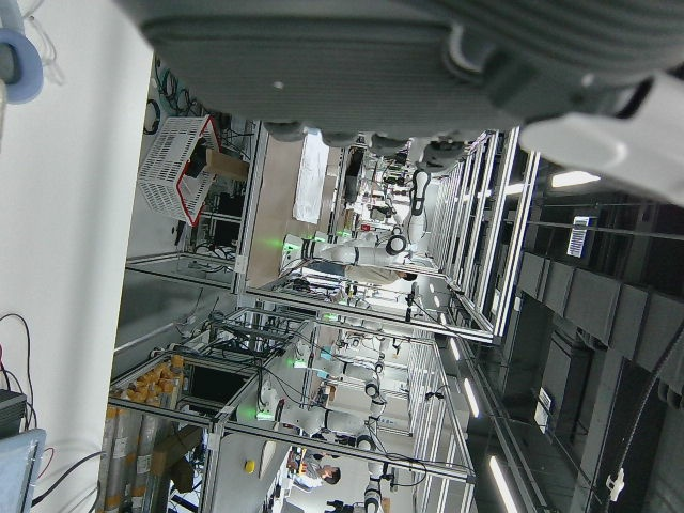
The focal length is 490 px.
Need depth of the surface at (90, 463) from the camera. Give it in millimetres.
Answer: approximately 1059 millimetres
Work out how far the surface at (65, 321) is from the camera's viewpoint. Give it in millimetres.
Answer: approximately 961 millimetres
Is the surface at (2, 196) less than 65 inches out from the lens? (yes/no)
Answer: yes
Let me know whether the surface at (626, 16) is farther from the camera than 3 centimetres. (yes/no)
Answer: yes
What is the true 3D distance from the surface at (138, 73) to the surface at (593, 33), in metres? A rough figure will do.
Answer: approximately 1.09 metres
